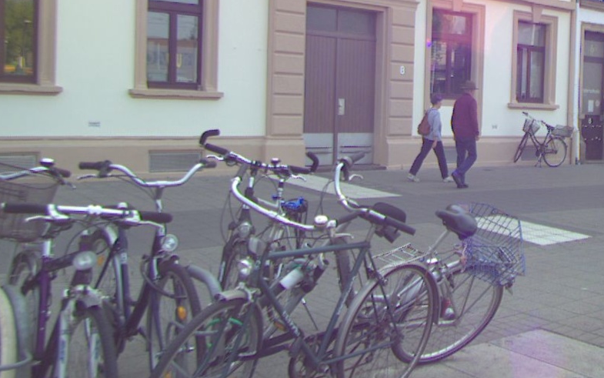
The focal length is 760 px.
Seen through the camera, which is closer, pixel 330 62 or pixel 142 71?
pixel 142 71

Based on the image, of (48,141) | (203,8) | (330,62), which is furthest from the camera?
(330,62)

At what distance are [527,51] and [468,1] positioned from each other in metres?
2.62

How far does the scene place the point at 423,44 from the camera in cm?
1576

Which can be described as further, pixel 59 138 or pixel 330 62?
pixel 330 62

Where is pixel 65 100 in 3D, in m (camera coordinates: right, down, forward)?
(-3.52, -1.33, 12.46)

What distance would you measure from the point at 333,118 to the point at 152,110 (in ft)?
11.8

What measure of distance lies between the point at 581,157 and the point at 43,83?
12417mm

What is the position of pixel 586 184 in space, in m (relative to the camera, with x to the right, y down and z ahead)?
(5.26, -0.05, 13.55)

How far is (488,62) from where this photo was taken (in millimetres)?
16797

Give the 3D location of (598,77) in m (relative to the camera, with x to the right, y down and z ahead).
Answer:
(7.89, -2.83, 19.26)

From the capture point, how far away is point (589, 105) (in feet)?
62.1

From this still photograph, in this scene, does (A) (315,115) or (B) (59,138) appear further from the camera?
(A) (315,115)

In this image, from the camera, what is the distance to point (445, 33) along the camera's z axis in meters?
16.3

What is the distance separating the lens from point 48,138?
1232 centimetres

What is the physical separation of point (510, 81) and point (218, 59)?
7.18 meters

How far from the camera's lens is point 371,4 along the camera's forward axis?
588 inches

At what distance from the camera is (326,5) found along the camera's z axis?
48.1ft

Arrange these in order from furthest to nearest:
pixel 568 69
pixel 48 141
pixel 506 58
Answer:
pixel 568 69
pixel 506 58
pixel 48 141

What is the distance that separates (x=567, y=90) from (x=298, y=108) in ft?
25.5

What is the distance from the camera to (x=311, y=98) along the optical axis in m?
14.8

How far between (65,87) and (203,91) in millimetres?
2130

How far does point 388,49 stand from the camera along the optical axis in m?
15.2
